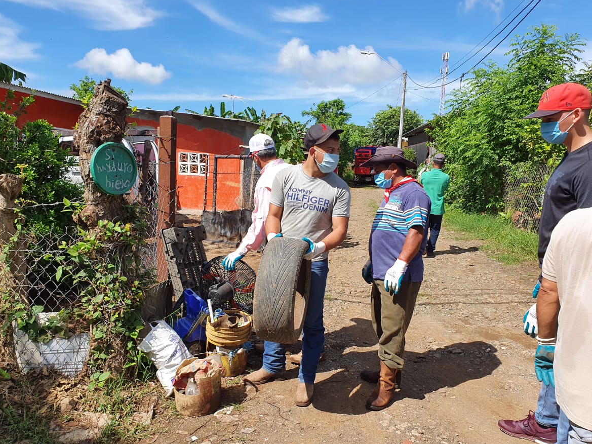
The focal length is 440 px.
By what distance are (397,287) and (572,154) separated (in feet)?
4.42

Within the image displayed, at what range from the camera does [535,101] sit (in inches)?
422

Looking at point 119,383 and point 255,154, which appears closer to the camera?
point 119,383

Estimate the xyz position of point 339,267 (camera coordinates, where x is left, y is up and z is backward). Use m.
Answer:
(-0.76, -0.80, -7.72)

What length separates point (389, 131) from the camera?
39.1 meters

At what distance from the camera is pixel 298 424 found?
9.89ft

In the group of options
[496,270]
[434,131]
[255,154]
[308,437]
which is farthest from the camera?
[434,131]

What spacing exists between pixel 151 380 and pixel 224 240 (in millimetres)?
5316

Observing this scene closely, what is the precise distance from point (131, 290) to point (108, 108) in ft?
4.46

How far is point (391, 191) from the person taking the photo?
3.36m

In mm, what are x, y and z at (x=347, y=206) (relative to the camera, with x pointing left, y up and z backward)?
(-377, 116, -3215)

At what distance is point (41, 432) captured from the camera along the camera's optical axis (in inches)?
109

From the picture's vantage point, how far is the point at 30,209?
362cm

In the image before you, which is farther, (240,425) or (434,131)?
(434,131)

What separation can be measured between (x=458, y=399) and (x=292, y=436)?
141 centimetres

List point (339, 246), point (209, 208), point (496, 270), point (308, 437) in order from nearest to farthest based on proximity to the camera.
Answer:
point (308, 437)
point (496, 270)
point (339, 246)
point (209, 208)

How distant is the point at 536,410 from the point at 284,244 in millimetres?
2033

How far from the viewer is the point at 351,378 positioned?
3.74m

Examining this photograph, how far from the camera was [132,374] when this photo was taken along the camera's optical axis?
3.30m

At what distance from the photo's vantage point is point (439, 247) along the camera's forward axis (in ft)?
31.0

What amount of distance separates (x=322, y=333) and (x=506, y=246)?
6.99 meters

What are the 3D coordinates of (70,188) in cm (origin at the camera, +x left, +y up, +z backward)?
(207, 31, -398)

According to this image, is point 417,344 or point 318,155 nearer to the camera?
point 318,155
